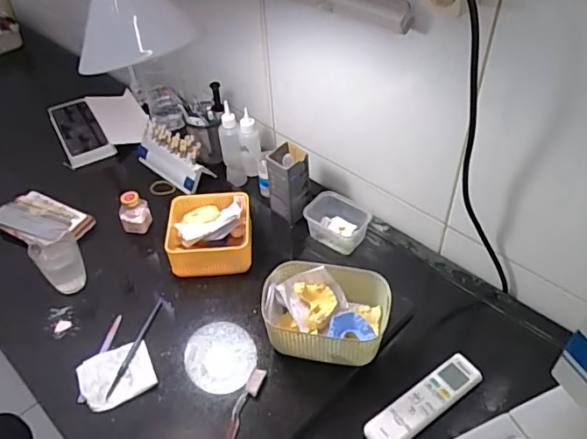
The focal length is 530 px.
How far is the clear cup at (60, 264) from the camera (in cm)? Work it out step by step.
Edges: (57, 240), (72, 294)
Actual size ≈ 8.9 cm
Size in the image = √((72 − 57)² + (294 − 240)²) = 56 px
Depth = focal length × actual size / size in the image = 530 × 8.9 / 56 = 84.2 cm
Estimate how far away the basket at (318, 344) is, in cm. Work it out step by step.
Edges: (260, 311), (391, 311)
Actual size ≈ 18.4 cm
Size in the image = 391 − 260 = 131 px
Depth = focal length × actual size / size in the image = 530 × 18.4 / 131 = 74.4 cm
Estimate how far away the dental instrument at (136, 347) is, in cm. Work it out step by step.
Edges: (161, 298), (106, 400)
Actual size ≈ 17.1 cm
Size in the image = √((161 − 106)² + (400 − 298)²) = 116 px
Depth = focal length × actual size / size in the image = 530 × 17.1 / 116 = 78.1 cm
